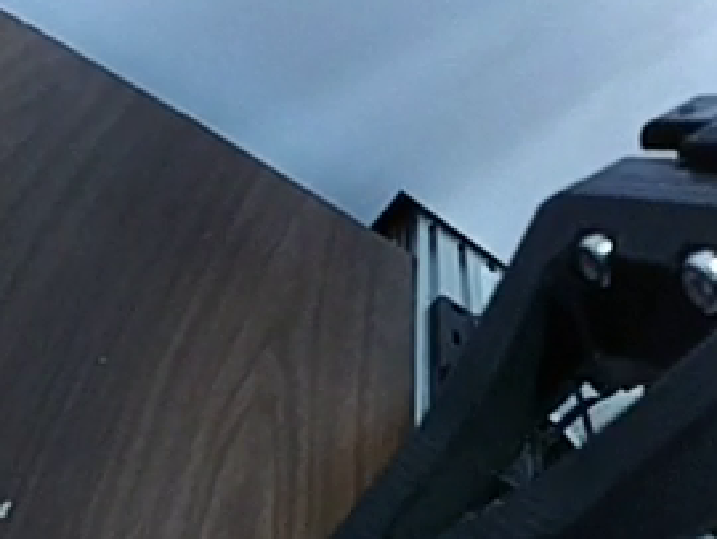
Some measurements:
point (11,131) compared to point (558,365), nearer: point (558,365)
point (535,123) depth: 66.5 centimeters
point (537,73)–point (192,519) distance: 43.3 centimeters
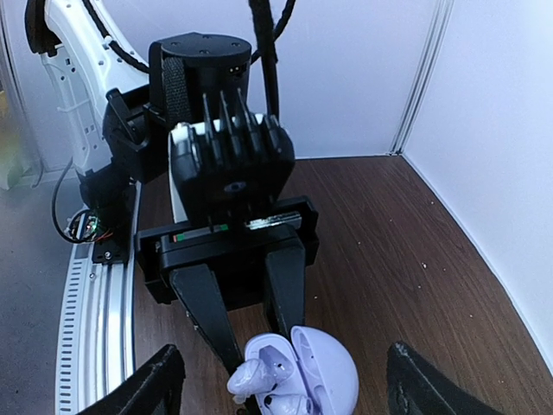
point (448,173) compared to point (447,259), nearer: point (447,259)
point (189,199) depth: 8.6 centimeters
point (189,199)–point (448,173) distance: 74.7 centimeters
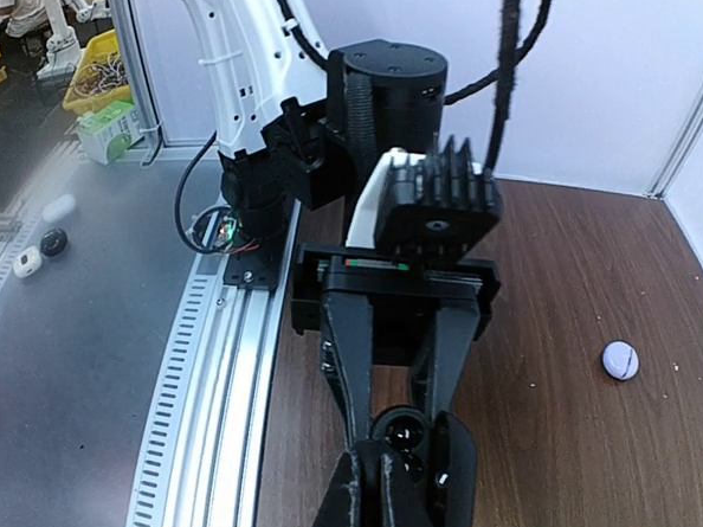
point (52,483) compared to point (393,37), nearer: point (52,483)
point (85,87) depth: 71.4 centimeters
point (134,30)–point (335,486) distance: 68.4 centimeters
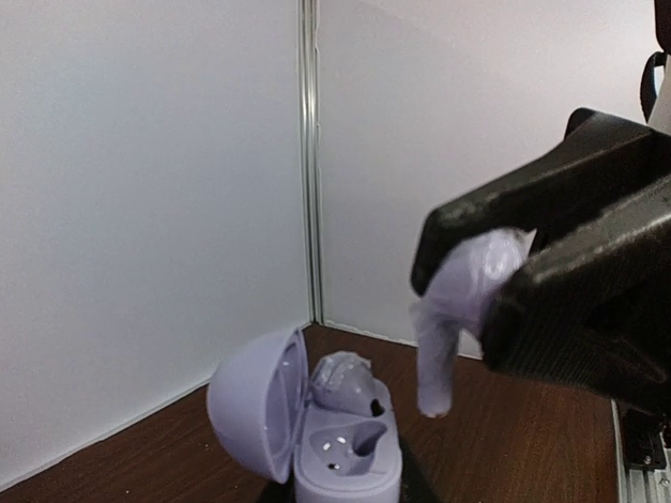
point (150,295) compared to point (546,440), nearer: point (546,440)
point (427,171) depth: 73.8 centimeters
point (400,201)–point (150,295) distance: 54.7 centimeters
